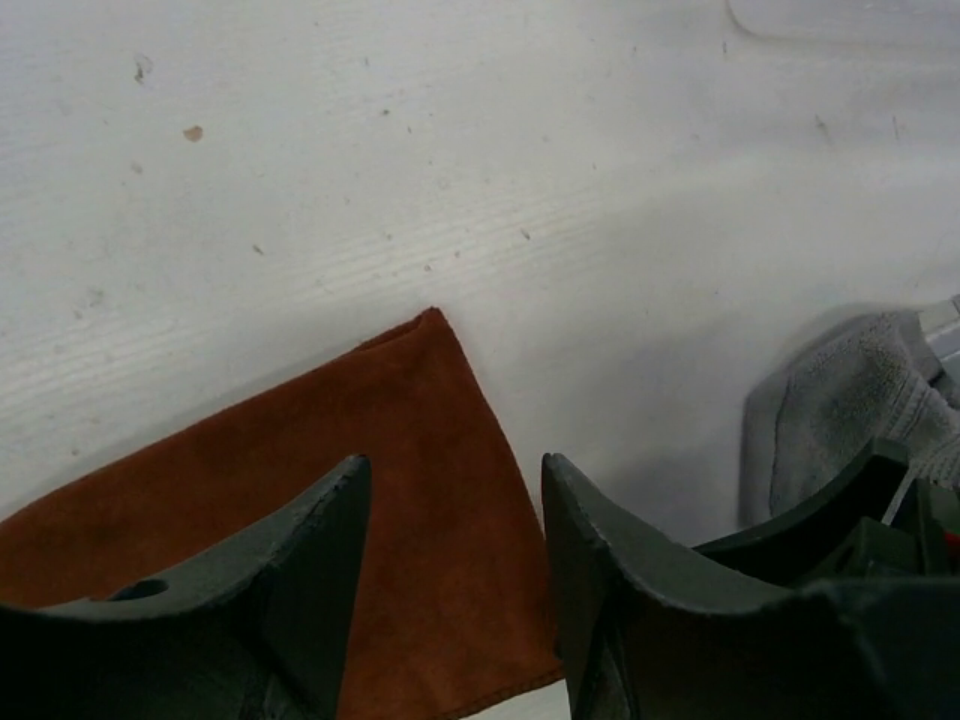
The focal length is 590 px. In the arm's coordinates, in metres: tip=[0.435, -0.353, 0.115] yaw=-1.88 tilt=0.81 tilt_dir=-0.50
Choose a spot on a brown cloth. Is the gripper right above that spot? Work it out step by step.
Brown cloth: at (452, 636)
Spot straight below the gripper: (423, 414)
Error right in the image ≈ 0.011 m
Error up in the image ≈ -0.091 m
Image right, in the arm's axes = (cos(yaw), sin(yaw)) = (cos(-1.88), sin(-1.88)) = (-0.304, -0.953)
Image up, in the arm's axes = (-sin(yaw), cos(yaw)) = (0.953, -0.304)
Move = error right · image right + error up · image up = 0.011 · (-0.304, -0.953) + (-0.091) · (0.953, -0.304) = (-0.090, 0.017) m
Goal = tip + move = (0.435, -0.353) + (-0.090, 0.017) = (0.345, -0.336) m
Distance to move = √((-0.090)² + 0.017²) = 0.092 m
Lined up (within 0.02 m)? 0.092 ≥ 0.02, so no
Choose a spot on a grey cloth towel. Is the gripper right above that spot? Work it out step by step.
Grey cloth towel: at (872, 381)
Spot straight below the gripper: (423, 414)
Error right in the image ≈ 0.197 m
Error up in the image ≈ 0.012 m
Image right, in the arm's axes = (cos(yaw), sin(yaw)) = (cos(-1.88), sin(-1.88)) = (-0.304, -0.953)
Image up, in the arm's axes = (-sin(yaw), cos(yaw)) = (0.953, -0.304)
Move = error right · image right + error up · image up = 0.197 · (-0.304, -0.953) + 0.012 · (0.953, -0.304) = (-0.048, -0.191) m
Goal = tip + move = (0.435, -0.353) + (-0.048, -0.191) = (0.387, -0.544) m
Distance to move = √((-0.048)² + (-0.191)²) = 0.197 m
Lined up (within 0.02 m)? 0.197 ≥ 0.02, so no
